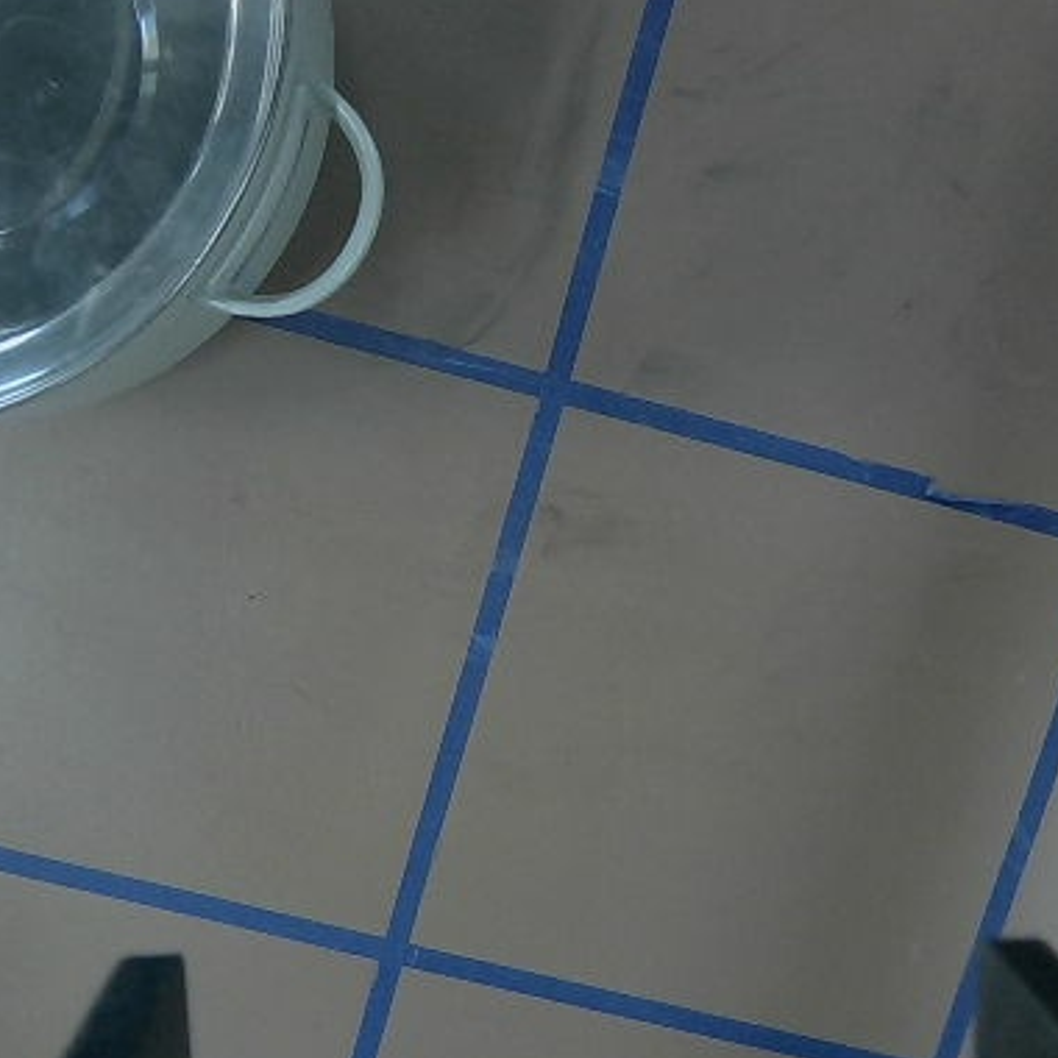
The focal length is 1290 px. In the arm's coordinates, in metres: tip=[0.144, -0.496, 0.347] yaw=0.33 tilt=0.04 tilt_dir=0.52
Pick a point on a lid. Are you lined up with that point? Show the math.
Lid: at (26, 165)
Spot straight below the gripper: (476, 570)
Error right in the picture ≈ -0.142 m
Error up in the picture ≈ 0.145 m
Picture right, in the arm's axes = (cos(yaw), sin(yaw)) = (cos(0.33), sin(0.33)) = (0.946, 0.324)
Picture up, in the arm's axes = (-sin(yaw), cos(yaw)) = (-0.324, 0.946)
Move = error right × picture right + error up × picture up = -0.142 × (0.946, 0.324) + 0.145 × (-0.324, 0.946) = (-0.181, 0.091) m
Target = tip + move = (0.144, -0.496) + (-0.181, 0.091) = (-0.037, -0.405) m
Length of the move = √((-0.181)² + 0.091²) = 0.203 m
Lined up (within 0.02 m)? 0.203 ≥ 0.02, so no
